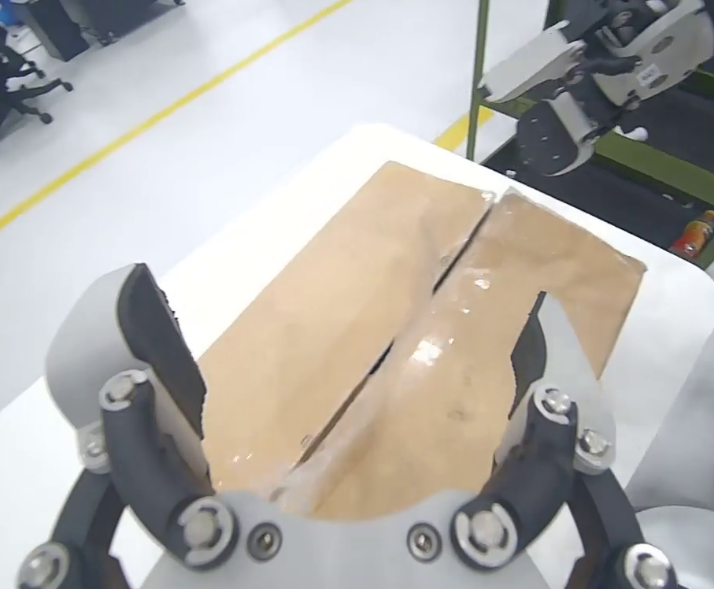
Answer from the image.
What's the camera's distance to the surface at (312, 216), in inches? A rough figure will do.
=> approx. 23 inches
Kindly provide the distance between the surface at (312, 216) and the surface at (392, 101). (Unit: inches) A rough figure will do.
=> approx. 57 inches
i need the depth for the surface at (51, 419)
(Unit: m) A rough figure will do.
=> approx. 0.47 metres
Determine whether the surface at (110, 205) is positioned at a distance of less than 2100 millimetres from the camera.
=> yep
